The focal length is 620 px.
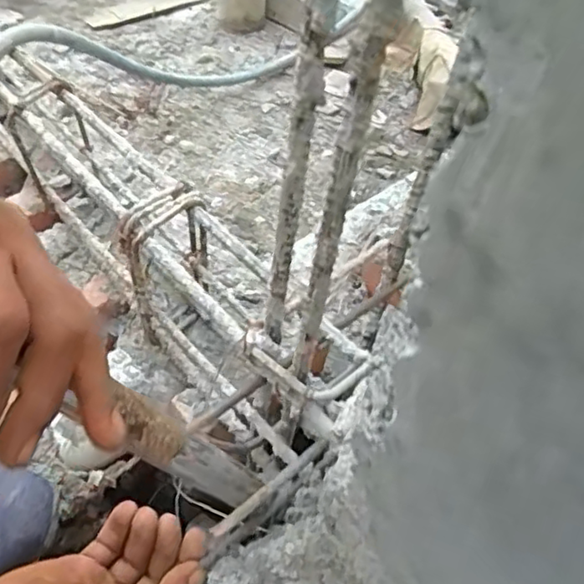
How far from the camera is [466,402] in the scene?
0.173 meters

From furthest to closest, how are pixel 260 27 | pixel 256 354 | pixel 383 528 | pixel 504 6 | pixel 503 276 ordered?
pixel 260 27 > pixel 256 354 > pixel 383 528 > pixel 503 276 > pixel 504 6

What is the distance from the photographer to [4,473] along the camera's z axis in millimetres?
442

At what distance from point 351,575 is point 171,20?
3.828 feet

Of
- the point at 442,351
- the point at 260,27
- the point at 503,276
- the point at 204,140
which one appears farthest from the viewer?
the point at 260,27

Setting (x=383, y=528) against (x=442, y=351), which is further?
(x=383, y=528)

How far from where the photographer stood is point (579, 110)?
114 millimetres

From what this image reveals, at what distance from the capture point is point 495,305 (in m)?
0.148

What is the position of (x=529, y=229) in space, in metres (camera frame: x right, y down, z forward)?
(0.050, -0.013, 0.132)

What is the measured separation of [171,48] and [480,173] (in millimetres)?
1119

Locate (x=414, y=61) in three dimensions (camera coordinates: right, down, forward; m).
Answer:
(0.219, -0.412, 1.105)

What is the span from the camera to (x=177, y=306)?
1.898 feet

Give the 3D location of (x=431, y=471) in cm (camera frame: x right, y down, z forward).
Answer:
(4.5, 5.8, 20.1)

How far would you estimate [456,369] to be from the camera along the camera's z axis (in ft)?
0.560

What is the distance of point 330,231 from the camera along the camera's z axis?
26.6 cm

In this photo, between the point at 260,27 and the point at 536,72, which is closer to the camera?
the point at 536,72

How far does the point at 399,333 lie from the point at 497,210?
0.253ft

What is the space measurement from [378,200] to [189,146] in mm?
350

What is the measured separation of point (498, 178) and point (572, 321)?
3.4 centimetres

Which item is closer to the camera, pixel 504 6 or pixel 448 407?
pixel 504 6

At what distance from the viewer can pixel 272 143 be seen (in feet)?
3.222

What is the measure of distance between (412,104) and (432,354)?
97.5cm

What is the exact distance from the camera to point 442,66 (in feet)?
3.267
